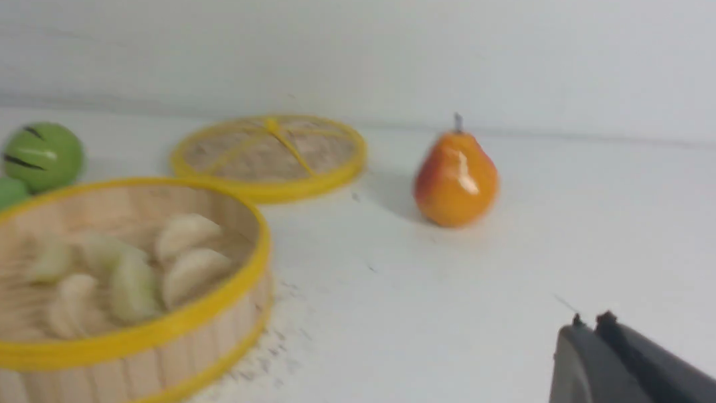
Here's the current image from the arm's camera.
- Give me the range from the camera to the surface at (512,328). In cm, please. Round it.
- ~42 centimetres.
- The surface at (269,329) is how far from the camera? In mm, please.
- ~435 millimetres.
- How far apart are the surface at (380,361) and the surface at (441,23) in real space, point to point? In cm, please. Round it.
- ~45 centimetres.
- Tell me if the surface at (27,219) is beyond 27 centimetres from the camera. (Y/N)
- Y.
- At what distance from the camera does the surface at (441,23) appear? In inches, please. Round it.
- ~28 inches.
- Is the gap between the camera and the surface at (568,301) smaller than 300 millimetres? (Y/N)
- N.
